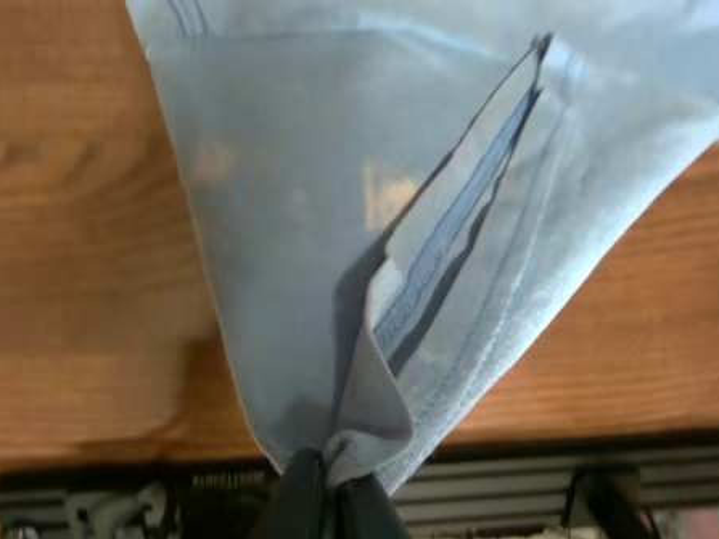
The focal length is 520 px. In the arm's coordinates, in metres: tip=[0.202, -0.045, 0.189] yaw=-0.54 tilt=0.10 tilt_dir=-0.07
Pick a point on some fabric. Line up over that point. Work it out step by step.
Fabric: pixel (430, 145)
Going straight down, the gripper lands at: (299, 202)
Gap right in the image ≈ 0.070 m
Gap up in the image ≈ 0.029 m
Image right, in the arm's axes = (cos(yaw), sin(yaw)) = (cos(-0.54), sin(-0.54)) = (0.858, -0.514)
Image up, in the arm's axes = (-sin(yaw), cos(yaw)) = (0.514, 0.858)
Move = gap right × image right + gap up × image up = 0.070 × (0.858, -0.514) + 0.029 × (0.514, 0.858) = (0.075, -0.011) m
Goal = tip + move = (0.202, -0.045) + (0.075, -0.011) = (0.277, -0.056) m
Length of the move = √(0.075² + (-0.011)²) = 0.076 m
Lined up before the move (within 0.02 m)? 0.076 ≥ 0.02, so no
